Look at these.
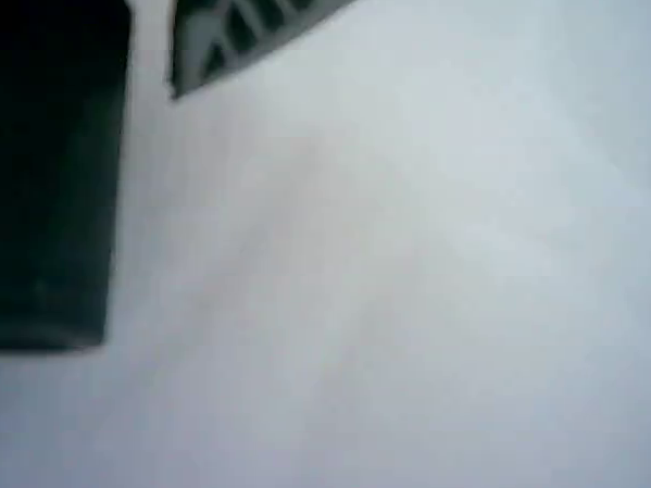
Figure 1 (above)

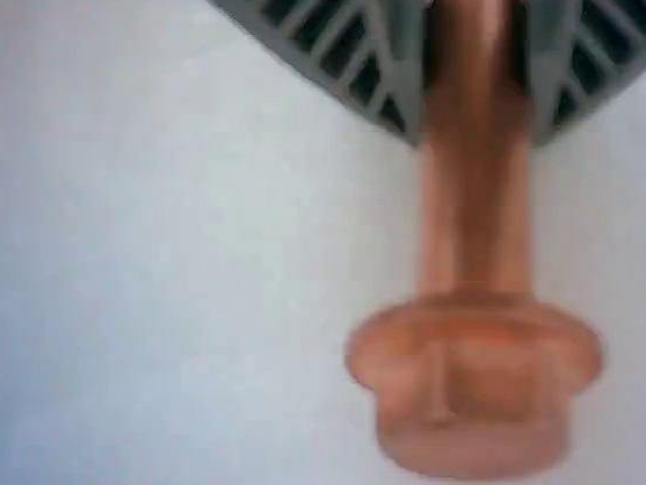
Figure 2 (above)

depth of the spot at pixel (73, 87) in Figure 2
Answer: 11.0 cm.
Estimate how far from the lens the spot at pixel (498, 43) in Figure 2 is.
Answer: 8.3 cm.
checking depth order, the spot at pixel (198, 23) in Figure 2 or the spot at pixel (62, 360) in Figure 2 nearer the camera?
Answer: The spot at pixel (198, 23) in Figure 2.
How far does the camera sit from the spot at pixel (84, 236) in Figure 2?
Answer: 12.4 cm.
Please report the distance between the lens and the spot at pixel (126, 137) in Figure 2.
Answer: 11.4 cm.
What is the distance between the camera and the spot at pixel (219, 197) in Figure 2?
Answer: 12.0 cm.
